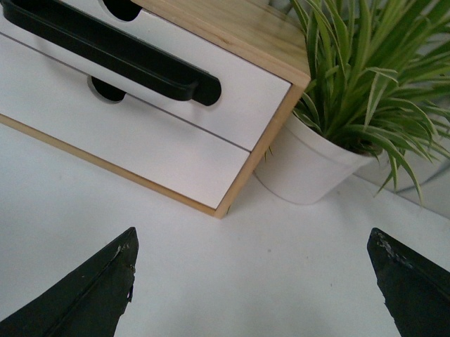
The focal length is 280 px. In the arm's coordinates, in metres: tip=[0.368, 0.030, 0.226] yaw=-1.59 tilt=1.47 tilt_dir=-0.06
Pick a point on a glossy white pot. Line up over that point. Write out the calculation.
Glossy white pot: pixel (309, 165)
Going straight down, the gripper lands: below the picture
Offset right in the picture ≈ 0.152 m
Offset up in the picture ≈ 0.251 m
Picture right, in the arm's axes = (cos(yaw), sin(yaw)) = (cos(-1.59), sin(-1.59)) = (-0.019, -1.000)
Picture up, in the arm's axes = (-sin(yaw), cos(yaw)) = (1.000, -0.019)
Move = offset right * picture right + offset up * picture up = 0.152 * (-0.019, -1.000) + 0.251 * (1.000, -0.019) = (0.248, -0.157) m
Goal = tip + move = (0.368, 0.030) + (0.248, -0.157) = (0.616, -0.127) m
Length of the move = sqrt(0.248^2 + (-0.157)^2) = 0.294 m
Lined up to begin with (within 0.02 m)? 0.294 >= 0.02, so no
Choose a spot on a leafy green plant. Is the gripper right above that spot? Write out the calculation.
Leafy green plant: pixel (358, 64)
Going straight down, the gripper lands: below the picture
Offset right in the picture ≈ 0.139 m
Offset up in the picture ≈ 0.268 m
Picture right, in the arm's axes = (cos(yaw), sin(yaw)) = (cos(-1.59), sin(-1.59)) = (-0.019, -1.000)
Picture up, in the arm's axes = (-sin(yaw), cos(yaw)) = (1.000, -0.019)
Move = offset right * picture right + offset up * picture up = 0.139 * (-0.019, -1.000) + 0.268 * (1.000, -0.019) = (0.265, -0.144) m
Goal = tip + move = (0.368, 0.030) + (0.265, -0.144) = (0.633, -0.114) m
Length of the move = sqrt(0.265^2 + (-0.144)^2) = 0.302 m
Lined up (within 0.02 m)? 0.302 >= 0.02, so no
